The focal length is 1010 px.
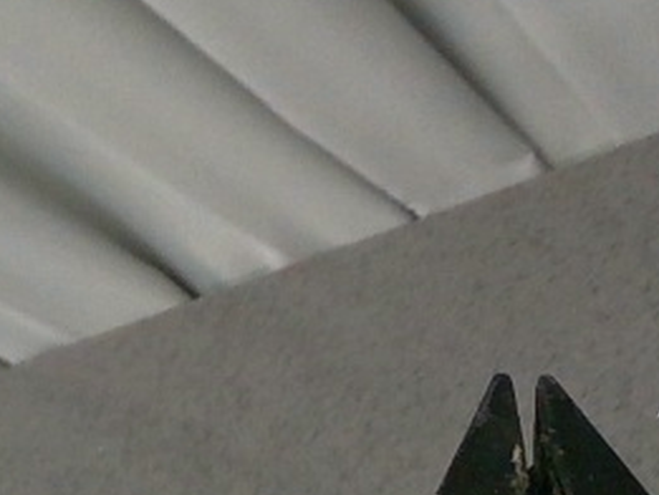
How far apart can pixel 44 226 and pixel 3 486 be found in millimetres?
194

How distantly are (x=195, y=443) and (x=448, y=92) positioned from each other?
0.849 ft

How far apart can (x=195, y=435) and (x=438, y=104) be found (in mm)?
251

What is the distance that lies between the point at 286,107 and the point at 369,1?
6.7cm

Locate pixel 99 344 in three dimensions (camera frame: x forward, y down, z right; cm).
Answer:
(71.8, 6.6, -15.8)

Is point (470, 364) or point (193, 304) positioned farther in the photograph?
point (193, 304)

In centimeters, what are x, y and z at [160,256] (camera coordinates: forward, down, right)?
(66.9, 0.5, -10.9)

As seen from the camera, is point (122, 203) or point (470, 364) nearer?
point (470, 364)

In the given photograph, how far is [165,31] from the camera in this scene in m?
0.46

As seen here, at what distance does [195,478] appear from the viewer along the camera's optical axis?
584 mm

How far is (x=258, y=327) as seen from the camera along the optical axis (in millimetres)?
613

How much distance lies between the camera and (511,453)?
0.09 meters

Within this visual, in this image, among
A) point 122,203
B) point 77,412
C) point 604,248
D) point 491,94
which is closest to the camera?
point 604,248

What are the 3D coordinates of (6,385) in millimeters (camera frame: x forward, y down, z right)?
(777, 101, -239)

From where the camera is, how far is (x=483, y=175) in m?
0.53

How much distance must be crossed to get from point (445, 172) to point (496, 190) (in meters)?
0.03

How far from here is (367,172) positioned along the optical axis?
527 mm

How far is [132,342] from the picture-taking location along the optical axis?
694mm

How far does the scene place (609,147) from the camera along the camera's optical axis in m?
0.50

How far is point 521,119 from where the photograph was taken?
50.9cm

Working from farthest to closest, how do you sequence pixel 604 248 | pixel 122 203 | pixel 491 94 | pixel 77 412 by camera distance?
pixel 77 412 > pixel 122 203 > pixel 491 94 > pixel 604 248

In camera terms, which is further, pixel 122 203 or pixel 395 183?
pixel 122 203

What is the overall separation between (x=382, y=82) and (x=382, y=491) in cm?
19.5
